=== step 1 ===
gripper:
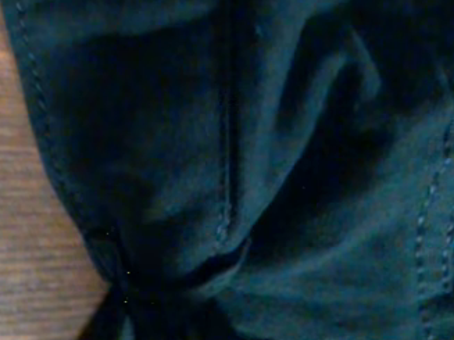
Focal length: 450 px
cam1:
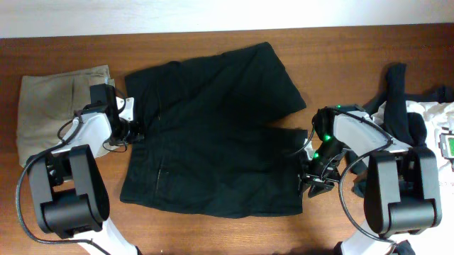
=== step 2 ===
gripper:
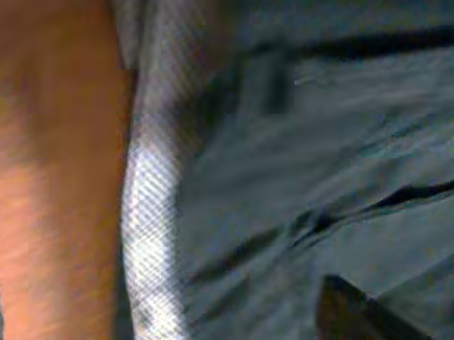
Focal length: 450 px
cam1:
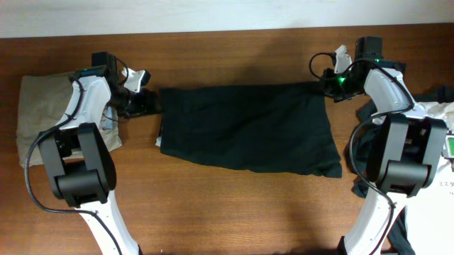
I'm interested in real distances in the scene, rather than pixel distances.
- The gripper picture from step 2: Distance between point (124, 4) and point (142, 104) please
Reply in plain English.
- That's roughly 0.028 m.
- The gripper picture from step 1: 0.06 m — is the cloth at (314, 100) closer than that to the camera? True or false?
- False.
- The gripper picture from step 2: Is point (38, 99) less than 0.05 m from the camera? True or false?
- False.
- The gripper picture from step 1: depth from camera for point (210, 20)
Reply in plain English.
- Maybe 0.092 m.
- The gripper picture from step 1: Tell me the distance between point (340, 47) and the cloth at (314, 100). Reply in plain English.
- It's about 0.014 m.
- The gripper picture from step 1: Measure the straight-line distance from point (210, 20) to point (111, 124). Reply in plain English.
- Looks like 0.029 m.
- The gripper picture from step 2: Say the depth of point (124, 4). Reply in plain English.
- It's roughly 0.117 m from the lens.
